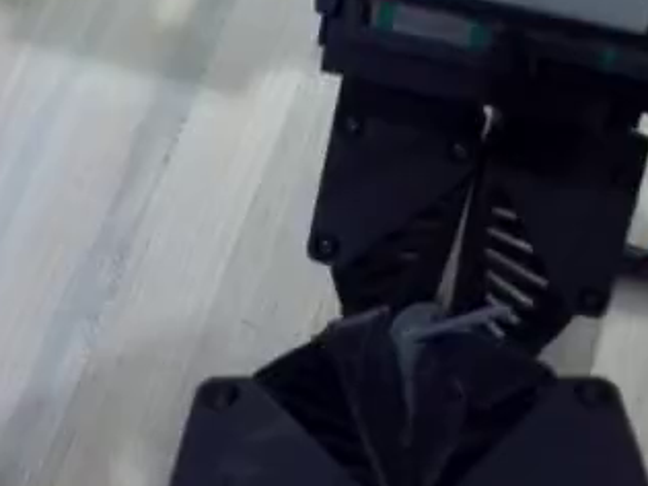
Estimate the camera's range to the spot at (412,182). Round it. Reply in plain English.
Maybe 20 centimeters.
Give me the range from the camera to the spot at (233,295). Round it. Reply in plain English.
Around 33 centimeters.
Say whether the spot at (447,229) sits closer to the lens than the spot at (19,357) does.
yes
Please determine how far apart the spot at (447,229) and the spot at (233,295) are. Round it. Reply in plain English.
Roughly 15 centimeters in a straight line.
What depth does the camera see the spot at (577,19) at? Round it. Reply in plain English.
Maybe 17 centimeters.
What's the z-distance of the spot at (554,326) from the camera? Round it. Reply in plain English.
About 21 centimeters.
